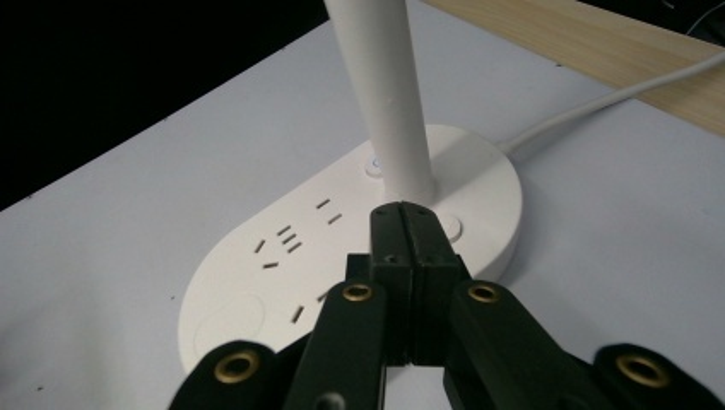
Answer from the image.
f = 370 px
how far the pole located at <382, 94> from the surface at <493, 55>
19.3 centimeters.
I want to know how far the pole located at <382, 94> is from the camera.
12.0 centimeters.
From where the camera stands, is the surface at <676, 45> or the surface at <406, 163> closer?
The surface at <406, 163>.
how far between the surface at <406, 163> and the surface at <583, 209>
10.6 centimeters.
For this image, determine the depth of the surface at <371, 152>.
20.5 centimeters.
What's the range from the camera to the surface at <453, 91>?
26.1 centimeters.
